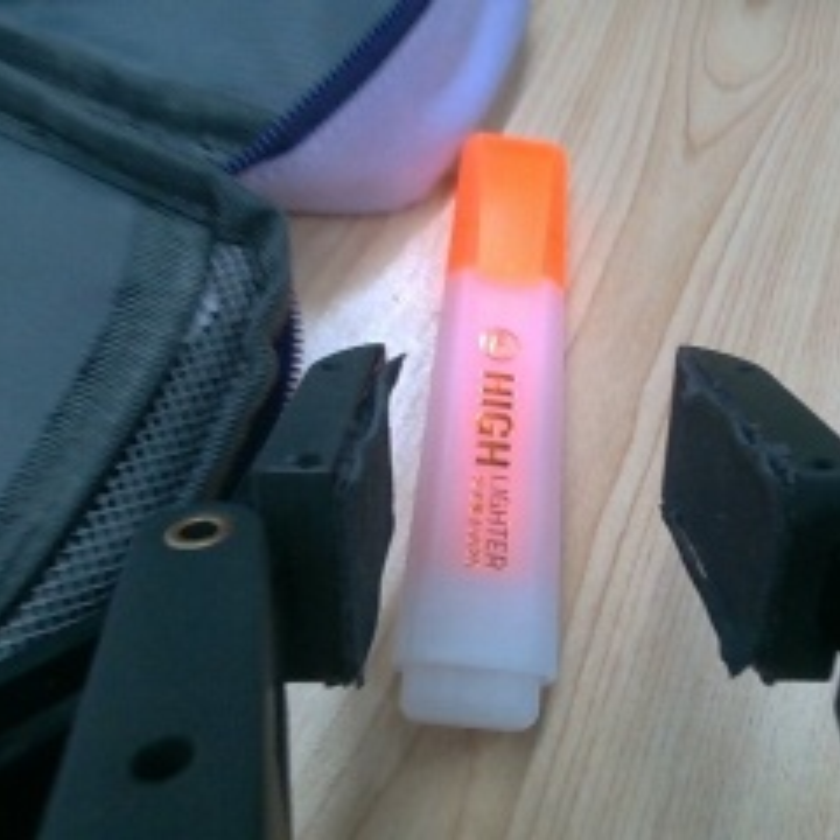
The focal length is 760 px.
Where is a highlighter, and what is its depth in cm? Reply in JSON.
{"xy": [481, 586], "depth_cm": 11.7}
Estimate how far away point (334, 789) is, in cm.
11.4
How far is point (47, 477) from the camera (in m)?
0.108
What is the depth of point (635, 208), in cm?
17.8
